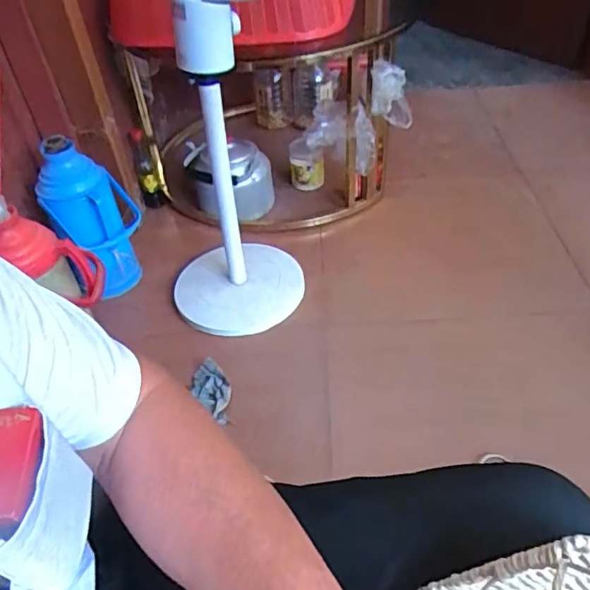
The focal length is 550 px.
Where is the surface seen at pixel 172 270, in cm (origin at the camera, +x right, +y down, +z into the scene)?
(-32.0, -6.4, 142.6)

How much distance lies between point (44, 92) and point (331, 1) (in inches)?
25.13

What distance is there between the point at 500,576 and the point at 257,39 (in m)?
1.089

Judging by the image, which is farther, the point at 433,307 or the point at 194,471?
the point at 433,307

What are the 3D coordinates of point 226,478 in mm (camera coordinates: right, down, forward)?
(-43, 114, 338)

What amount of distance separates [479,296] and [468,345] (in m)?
0.135

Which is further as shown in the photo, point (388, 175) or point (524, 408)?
point (388, 175)

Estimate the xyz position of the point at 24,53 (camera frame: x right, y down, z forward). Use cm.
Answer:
(-55.7, -49.7, 112.2)

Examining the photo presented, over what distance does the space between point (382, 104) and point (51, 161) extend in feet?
2.322

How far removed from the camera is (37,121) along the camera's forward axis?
1.201 metres

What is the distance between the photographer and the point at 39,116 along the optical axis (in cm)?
119.7

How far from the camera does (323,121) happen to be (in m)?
1.294

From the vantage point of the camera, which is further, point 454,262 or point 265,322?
point 454,262

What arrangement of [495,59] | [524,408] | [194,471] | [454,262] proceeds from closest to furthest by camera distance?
1. [194,471]
2. [524,408]
3. [454,262]
4. [495,59]

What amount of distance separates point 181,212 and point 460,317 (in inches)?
30.63

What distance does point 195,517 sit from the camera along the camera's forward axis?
1.059 feet

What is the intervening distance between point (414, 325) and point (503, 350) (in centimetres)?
18.4

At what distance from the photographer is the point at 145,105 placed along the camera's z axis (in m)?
1.414

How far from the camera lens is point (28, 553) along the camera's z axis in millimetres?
263

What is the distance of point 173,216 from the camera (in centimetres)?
148.2

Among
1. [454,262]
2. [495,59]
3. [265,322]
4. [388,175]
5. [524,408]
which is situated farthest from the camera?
[495,59]

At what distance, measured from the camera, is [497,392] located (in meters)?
1.061

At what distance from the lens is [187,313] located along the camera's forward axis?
1.206m
